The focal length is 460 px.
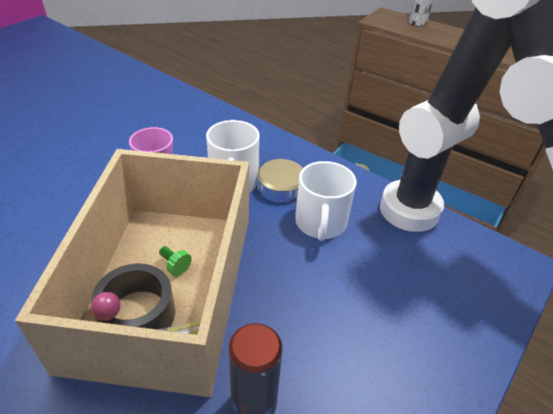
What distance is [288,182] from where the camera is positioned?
2.563 ft

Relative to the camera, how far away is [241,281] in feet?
2.195

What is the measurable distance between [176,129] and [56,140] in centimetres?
23.3

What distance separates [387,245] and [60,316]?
1.566ft

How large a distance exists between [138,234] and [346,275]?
0.326 meters

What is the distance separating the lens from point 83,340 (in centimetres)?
48.5

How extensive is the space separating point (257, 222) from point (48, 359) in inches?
14.19

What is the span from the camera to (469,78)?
577 mm

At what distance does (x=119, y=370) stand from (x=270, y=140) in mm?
541

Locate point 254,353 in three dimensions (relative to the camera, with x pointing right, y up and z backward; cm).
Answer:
(-2.1, -14.1, -44.3)

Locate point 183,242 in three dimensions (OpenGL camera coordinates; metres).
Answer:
(-0.145, -0.056, -0.714)

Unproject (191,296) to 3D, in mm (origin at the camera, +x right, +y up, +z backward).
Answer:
(-119, -125, -643)

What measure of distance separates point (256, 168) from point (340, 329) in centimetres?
31.0

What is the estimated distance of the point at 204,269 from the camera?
26.73 inches

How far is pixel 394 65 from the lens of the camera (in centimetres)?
168.2

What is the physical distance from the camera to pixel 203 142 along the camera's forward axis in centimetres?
91.2

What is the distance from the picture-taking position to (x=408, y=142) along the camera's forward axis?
674 millimetres

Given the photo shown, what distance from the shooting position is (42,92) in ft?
3.354
